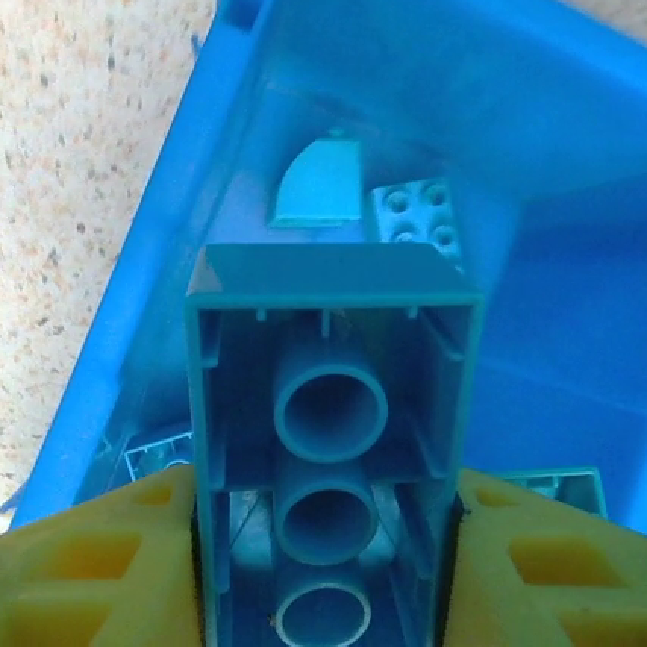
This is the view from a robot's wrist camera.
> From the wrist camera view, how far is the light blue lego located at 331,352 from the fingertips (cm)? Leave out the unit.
3.5
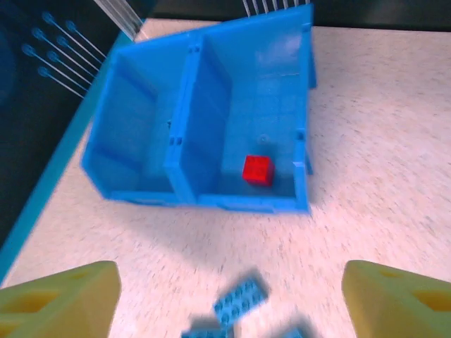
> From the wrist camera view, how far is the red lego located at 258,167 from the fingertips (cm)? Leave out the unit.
27.1
